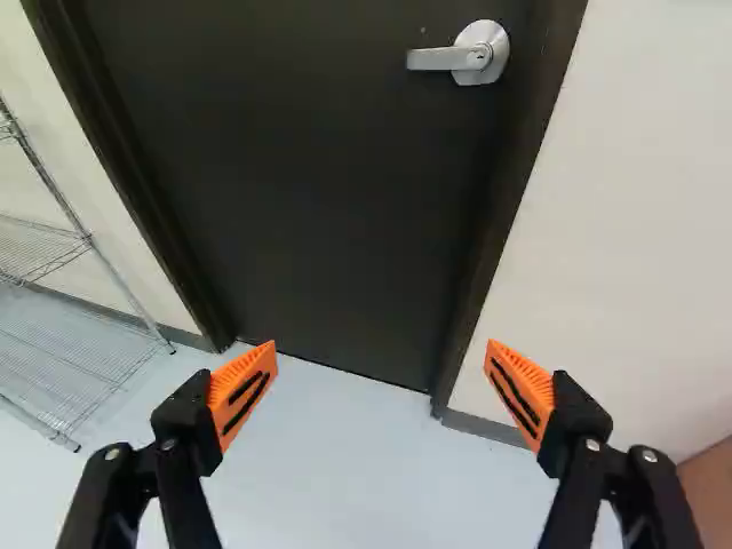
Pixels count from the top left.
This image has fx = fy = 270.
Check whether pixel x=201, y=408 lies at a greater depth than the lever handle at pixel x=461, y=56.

No

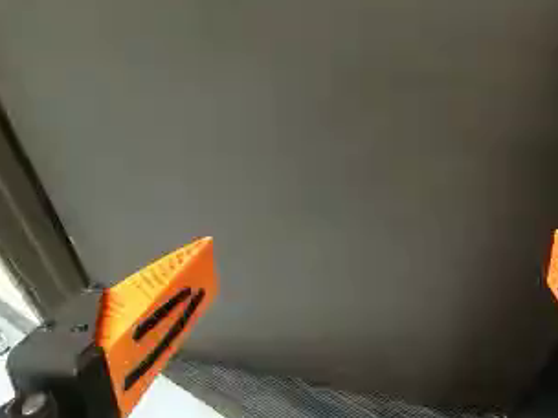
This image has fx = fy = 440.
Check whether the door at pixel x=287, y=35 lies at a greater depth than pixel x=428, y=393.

No

